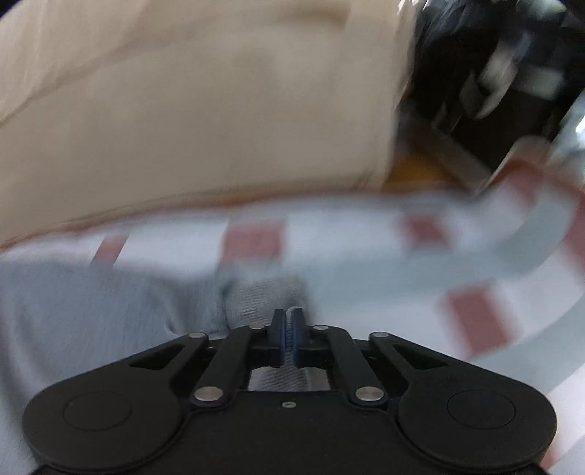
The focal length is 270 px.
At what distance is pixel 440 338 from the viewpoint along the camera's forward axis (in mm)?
172

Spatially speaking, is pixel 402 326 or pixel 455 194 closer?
pixel 402 326

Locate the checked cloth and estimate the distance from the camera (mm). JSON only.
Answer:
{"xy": [475, 322], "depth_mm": 177}

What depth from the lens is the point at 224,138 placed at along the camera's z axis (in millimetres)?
294

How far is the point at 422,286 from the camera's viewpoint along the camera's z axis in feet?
0.684

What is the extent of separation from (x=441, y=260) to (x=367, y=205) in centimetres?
10.4

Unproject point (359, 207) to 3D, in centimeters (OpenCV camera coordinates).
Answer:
(7.7, -5.1, 29.2)

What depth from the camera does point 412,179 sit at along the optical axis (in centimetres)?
34.0

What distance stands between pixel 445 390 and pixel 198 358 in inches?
2.82

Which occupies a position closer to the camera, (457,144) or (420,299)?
(420,299)

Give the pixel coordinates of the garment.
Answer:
(263, 296)

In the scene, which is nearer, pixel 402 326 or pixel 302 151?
pixel 402 326

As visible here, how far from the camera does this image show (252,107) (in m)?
0.275

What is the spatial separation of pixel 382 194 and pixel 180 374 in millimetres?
300

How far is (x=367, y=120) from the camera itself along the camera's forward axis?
28.9 cm

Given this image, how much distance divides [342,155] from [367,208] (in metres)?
0.079

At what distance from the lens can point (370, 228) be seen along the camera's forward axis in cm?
26.4

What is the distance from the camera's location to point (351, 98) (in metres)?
0.271

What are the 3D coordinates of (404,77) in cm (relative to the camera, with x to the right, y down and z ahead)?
(13.4, -20.4, 25.1)
